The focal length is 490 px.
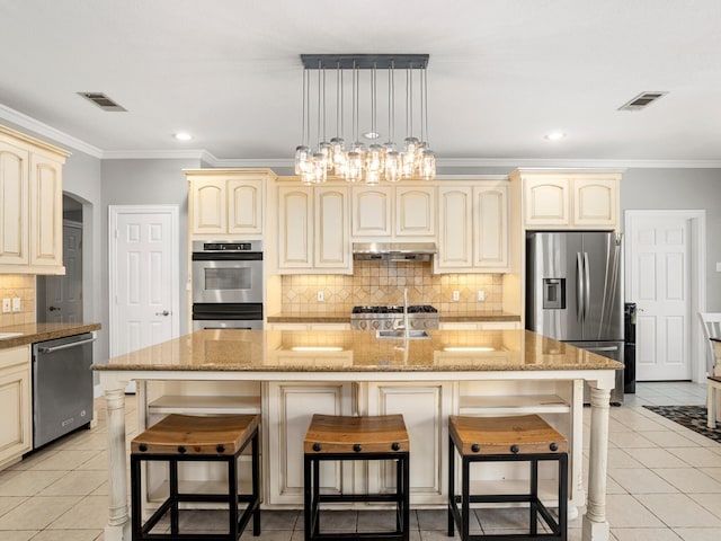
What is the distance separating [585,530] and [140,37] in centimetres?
344

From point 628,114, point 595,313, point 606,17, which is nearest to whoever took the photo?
point 606,17

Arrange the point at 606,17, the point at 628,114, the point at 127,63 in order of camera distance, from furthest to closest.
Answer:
the point at 628,114 → the point at 127,63 → the point at 606,17

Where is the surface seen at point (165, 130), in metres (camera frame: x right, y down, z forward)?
(-1.78, -1.28, 4.43)

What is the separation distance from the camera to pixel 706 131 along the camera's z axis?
4.46 metres

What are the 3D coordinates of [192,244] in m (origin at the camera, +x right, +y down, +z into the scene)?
(-1.68, -0.26, 4.84)

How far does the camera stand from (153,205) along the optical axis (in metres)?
5.18

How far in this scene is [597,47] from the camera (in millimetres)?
2834

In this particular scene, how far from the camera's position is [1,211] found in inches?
133

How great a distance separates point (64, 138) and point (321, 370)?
402 centimetres

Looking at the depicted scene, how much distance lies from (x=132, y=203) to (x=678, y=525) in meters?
5.29

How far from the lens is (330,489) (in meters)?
2.51

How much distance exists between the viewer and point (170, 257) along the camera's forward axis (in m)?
5.18

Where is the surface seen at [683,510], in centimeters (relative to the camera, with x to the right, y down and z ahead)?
(176, 131, 265)

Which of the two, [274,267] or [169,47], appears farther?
[274,267]

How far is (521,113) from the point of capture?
3977 millimetres

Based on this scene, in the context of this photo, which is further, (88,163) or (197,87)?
(88,163)

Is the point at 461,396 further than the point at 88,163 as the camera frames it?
No

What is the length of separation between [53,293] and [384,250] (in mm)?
4749

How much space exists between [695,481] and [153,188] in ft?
17.3

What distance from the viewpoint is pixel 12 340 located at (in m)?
3.13

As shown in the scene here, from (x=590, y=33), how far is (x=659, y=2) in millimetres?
357

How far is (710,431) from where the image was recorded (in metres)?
3.92
